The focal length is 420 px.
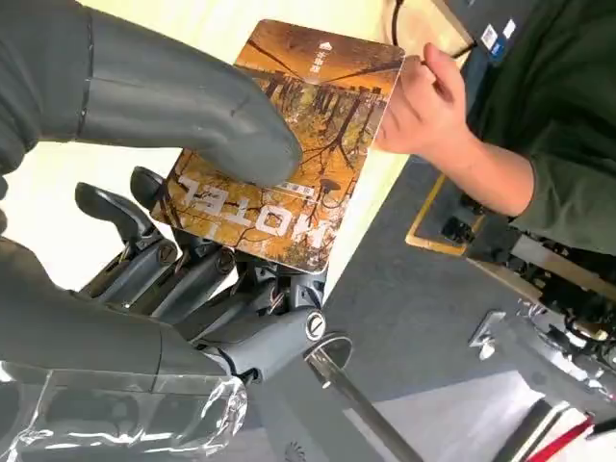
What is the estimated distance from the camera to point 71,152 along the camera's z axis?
262mm

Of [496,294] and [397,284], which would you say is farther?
[496,294]

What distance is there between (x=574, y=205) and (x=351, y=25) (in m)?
0.373

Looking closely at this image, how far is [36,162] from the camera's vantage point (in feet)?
0.829

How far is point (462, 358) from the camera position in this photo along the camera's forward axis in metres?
3.224

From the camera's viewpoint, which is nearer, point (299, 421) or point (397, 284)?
point (299, 421)

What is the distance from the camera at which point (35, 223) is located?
0.268 meters

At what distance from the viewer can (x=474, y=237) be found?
227.8 centimetres

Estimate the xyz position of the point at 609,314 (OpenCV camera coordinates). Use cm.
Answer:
(115.3, 31.9, 161.7)

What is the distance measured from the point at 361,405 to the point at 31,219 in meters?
1.737

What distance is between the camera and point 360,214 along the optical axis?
473 millimetres

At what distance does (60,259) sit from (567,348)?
1902mm

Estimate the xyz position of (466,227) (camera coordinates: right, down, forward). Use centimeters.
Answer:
(82.4, -1.7, 219.8)

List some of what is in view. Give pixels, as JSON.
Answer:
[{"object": "card", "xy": [320, 144]}]

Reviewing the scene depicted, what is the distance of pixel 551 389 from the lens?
2720 mm

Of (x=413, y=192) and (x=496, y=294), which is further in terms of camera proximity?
(x=496, y=294)

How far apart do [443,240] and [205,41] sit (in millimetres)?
2045

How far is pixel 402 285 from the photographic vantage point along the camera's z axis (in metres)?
2.140
